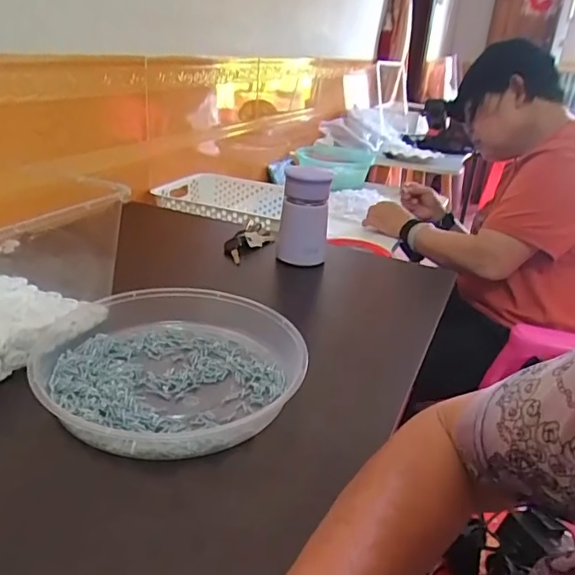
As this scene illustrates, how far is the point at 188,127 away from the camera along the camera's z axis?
4.280 feet

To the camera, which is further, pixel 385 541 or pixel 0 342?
pixel 0 342

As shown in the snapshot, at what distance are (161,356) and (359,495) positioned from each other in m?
0.274

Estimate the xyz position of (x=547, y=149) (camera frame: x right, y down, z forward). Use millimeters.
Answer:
(493, -261, 1004)

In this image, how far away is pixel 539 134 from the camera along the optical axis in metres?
1.174

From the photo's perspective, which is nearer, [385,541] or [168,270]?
[385,541]

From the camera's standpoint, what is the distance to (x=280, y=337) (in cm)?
53.7

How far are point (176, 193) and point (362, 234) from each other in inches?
17.66

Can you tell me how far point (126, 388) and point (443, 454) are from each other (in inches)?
10.72

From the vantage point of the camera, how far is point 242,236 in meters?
0.808

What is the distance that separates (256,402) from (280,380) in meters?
0.040

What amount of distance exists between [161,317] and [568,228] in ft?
2.620

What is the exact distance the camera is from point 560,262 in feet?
3.343

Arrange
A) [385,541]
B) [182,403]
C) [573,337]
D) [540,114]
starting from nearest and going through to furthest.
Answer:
[385,541] → [182,403] → [573,337] → [540,114]

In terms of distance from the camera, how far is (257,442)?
424 millimetres

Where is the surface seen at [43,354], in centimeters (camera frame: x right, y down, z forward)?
(-23.0, 6.3, 49.9)

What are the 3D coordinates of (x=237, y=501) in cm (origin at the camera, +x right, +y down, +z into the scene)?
(-3.4, 14.8, 36.6)

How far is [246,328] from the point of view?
22.43 inches

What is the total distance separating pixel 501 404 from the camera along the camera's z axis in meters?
0.312

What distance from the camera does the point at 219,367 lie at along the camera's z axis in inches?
19.99

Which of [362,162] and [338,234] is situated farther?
[362,162]

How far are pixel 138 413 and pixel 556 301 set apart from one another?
2.918ft

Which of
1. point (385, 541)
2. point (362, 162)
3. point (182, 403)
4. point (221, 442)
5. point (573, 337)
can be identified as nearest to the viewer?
point (385, 541)
